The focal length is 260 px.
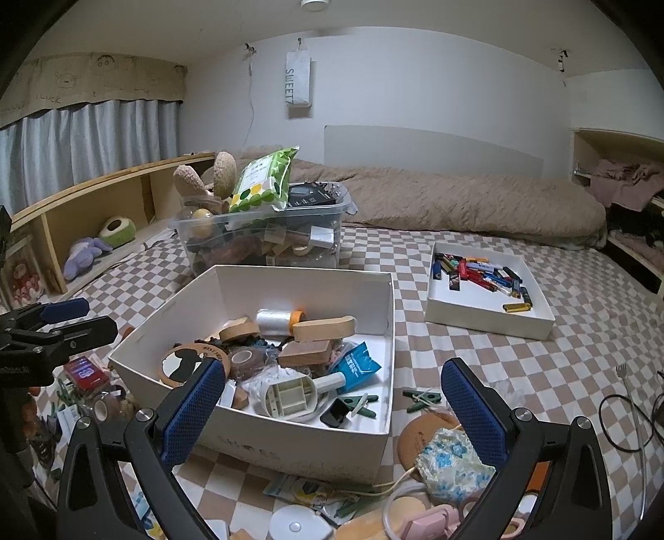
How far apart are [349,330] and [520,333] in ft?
1.09

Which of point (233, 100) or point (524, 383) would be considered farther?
point (233, 100)

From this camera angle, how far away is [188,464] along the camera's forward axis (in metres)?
0.21

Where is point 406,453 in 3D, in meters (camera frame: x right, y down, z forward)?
(0.079, 0.184, 0.228)

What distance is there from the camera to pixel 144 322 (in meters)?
0.27

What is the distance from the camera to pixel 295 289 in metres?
0.41

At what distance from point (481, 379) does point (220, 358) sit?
372 millimetres

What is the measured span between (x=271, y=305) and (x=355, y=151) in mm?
969

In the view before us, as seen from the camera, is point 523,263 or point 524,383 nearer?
point 524,383

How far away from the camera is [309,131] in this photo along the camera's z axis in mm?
1090

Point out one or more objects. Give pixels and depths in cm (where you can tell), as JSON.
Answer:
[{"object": "wooden shelf", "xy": [103, 195]}, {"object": "drawn-on valance", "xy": [91, 79]}, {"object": "ceiling light", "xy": [313, 3]}, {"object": "brown quilt", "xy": [456, 204], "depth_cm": 82.3}, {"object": "checked bed", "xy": [560, 344]}]

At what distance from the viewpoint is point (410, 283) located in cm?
57.7

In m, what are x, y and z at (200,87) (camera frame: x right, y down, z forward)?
(-0.772, -1.140, 0.987)

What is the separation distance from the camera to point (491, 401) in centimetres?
7.1

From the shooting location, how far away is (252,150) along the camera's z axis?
3.491 feet

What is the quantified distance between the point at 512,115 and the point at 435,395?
4.503 feet

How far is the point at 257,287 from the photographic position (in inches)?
16.78

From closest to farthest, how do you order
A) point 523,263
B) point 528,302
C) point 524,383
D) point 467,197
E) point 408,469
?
point 408,469
point 524,383
point 528,302
point 523,263
point 467,197
